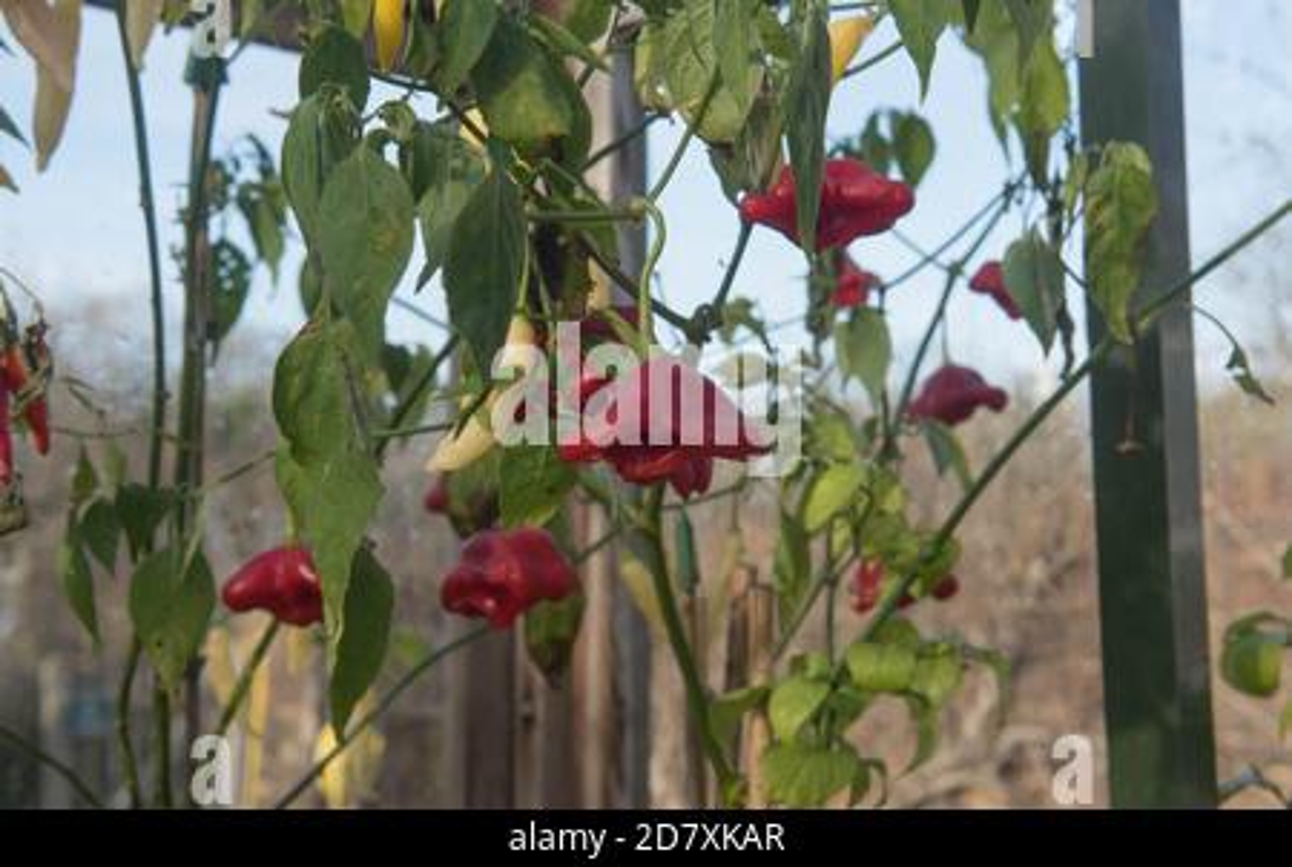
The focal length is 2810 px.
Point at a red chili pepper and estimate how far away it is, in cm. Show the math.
Location: (661, 426)
Opposite edges: (584, 420), (768, 446)
Apparent size = √((768 − 584)² + (446 − 420)²) = 186 px
Physical size ≈ 5.4 cm
Distance = focal length × physical size ÷ apparent size = 2810 × 5.4 ÷ 186 = 81.6 cm
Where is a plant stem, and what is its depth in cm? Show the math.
Location: (190, 380)
Opposite edges: (167, 805), (213, 58)
Apparent size = √((213 − 167)² + (805 − 58)²) = 748 px
Physical size ≈ 30.1 cm
Distance = focal length × physical size ÷ apparent size = 2810 × 30.1 ÷ 748 = 113.1 cm
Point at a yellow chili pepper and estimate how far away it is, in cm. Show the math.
Location: (475, 426)
Opposite edges: (446, 472), (532, 325)
Apparent size = √((532 − 446)² + (472 − 325)²) = 170 px
Physical size ≈ 5.6 cm
Distance = focal length × physical size ÷ apparent size = 2810 × 5.6 ÷ 170 = 92.6 cm
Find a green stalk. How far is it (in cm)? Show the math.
Location: (681, 644)
Opposite edges: (650, 492), (724, 796)
Apparent size = √((724 − 650)² + (796 − 492)²) = 313 px
Physical size ≈ 12.0 cm
Distance = focal length × physical size ÷ apparent size = 2810 × 12.0 ÷ 313 = 107.7 cm
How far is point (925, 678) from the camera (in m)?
1.11
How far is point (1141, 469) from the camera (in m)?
1.09
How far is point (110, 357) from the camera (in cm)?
122.5
